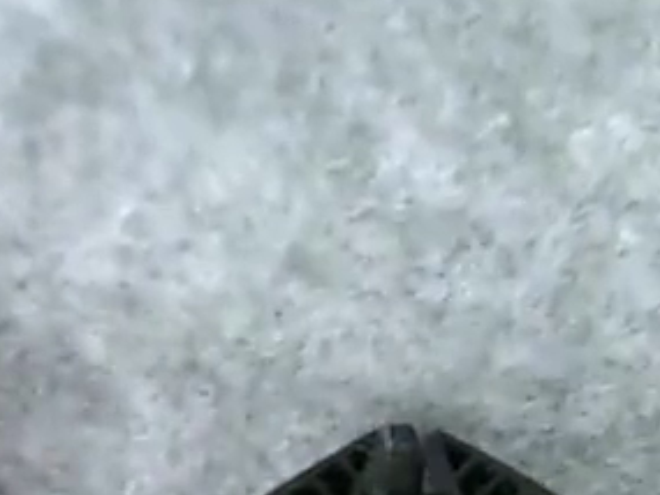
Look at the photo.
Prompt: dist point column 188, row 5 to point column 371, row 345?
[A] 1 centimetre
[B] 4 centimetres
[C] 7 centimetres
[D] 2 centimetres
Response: B

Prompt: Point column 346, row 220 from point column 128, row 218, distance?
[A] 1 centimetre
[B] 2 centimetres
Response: B

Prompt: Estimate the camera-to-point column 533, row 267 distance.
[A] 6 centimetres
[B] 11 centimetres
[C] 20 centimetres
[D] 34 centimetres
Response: B

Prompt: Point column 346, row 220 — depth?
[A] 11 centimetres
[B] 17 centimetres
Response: A

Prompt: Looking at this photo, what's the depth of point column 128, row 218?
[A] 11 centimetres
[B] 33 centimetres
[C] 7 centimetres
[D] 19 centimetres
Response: A

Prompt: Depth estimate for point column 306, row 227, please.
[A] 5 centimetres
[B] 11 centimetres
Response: B

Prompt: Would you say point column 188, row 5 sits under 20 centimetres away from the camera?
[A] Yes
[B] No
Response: A

